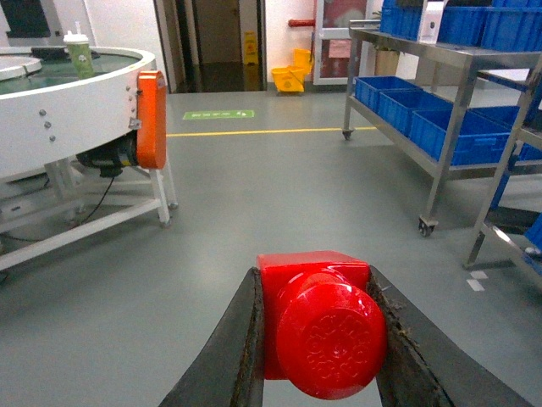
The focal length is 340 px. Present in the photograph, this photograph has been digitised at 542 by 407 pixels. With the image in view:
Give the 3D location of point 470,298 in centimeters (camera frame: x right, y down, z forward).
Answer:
(83.9, 37.2, 146.0)

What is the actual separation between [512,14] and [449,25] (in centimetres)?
38.5

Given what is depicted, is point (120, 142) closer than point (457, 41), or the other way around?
point (120, 142)

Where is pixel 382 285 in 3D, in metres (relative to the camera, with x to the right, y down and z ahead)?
(0.028, 0.019, 0.088)

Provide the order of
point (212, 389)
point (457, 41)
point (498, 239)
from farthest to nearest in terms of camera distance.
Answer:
point (457, 41)
point (498, 239)
point (212, 389)

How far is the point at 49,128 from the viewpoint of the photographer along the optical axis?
1169 millimetres

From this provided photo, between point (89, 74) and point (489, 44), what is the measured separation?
6.047ft

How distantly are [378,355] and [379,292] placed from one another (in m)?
0.016

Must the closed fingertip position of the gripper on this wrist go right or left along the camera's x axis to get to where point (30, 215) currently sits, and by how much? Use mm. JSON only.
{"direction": "left", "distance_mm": 1270}

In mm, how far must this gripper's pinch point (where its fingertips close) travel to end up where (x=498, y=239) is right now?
1574

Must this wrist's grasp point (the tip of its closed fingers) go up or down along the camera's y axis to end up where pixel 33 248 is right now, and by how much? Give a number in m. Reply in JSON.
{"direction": "down", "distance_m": 0.139}

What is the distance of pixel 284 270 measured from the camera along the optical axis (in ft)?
0.292

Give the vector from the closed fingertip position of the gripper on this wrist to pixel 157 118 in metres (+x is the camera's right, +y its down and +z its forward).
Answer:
(-0.545, -0.446, 1.434)

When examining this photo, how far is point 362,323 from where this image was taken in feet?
0.243

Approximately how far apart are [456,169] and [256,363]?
5.938ft

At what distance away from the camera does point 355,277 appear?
0.090m

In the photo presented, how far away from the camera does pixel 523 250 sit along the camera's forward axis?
1356 millimetres

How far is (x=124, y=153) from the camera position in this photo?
5.039 ft

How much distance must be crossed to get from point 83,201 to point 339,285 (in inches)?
82.96

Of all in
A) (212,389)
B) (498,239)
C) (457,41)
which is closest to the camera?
(212,389)

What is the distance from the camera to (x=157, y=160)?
5.091 feet

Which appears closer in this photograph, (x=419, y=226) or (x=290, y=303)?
(x=290, y=303)

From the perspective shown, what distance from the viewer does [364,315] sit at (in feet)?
0.242

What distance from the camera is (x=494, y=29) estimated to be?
5.244 feet

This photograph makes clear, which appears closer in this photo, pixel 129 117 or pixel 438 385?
pixel 438 385

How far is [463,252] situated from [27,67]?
230.5cm

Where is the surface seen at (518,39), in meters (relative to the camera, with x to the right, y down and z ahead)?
(1.063, -0.755, 1.481)
